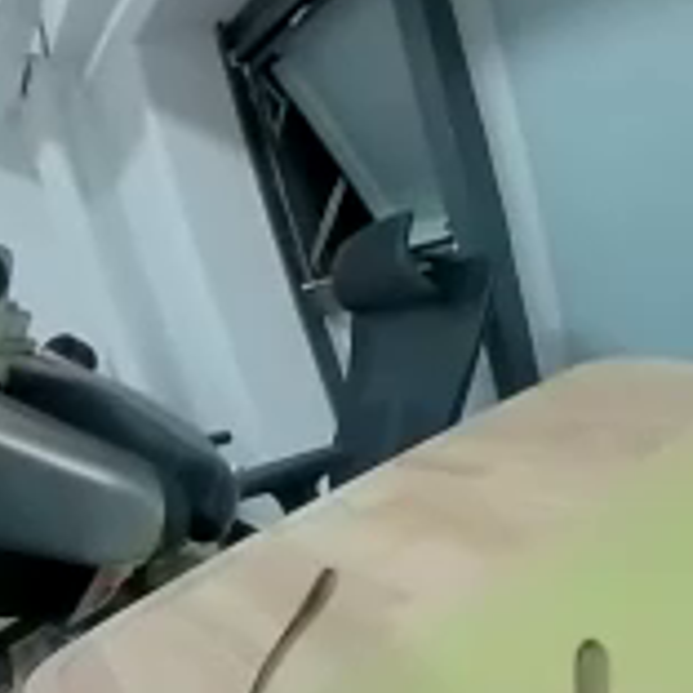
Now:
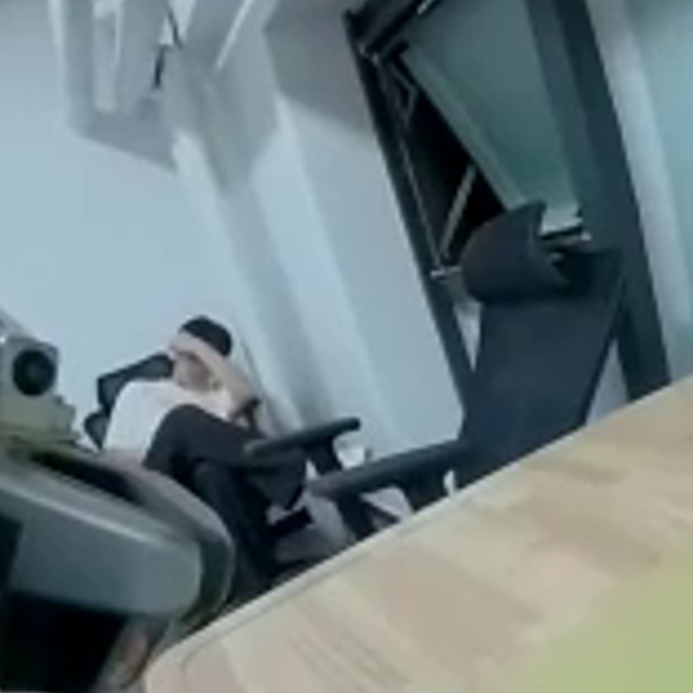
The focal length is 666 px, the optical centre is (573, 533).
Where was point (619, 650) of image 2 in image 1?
[491, 623]
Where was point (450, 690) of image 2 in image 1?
[332, 673]
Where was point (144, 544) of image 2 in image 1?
moved
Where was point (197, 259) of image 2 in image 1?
[61, 274]
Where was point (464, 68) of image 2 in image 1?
[334, 81]
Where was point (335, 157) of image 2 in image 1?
[204, 169]
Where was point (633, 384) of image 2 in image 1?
[502, 386]
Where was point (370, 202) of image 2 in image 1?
[239, 214]
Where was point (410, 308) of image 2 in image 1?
[280, 320]
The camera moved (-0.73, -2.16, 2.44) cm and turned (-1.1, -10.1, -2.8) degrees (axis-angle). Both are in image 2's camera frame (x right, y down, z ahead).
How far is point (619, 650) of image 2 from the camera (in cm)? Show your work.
Same point in image 1: (491, 623)
Lens distortion: small
With the camera's turn undone = (491, 623) rotated by (1.1, 10.1, 2.8) degrees = (605, 608)
Shift in y = 608 - 650 = -42 px
Pixels from centre = 608 - 533 = 75 px
Depth = (focal length × move down - pixels from centre × move ahead) / shift = (666 × (-2.16) - 75 × 2.44) / (-42) = (-1438.56 - 183) / (-42) = -1621.56 / (-42) = 38.6 cm
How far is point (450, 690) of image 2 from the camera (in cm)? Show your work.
Same point in image 1: (332, 673)
Lens distortion: too large to triangulate
Depth by eye ≈ 38.7 cm
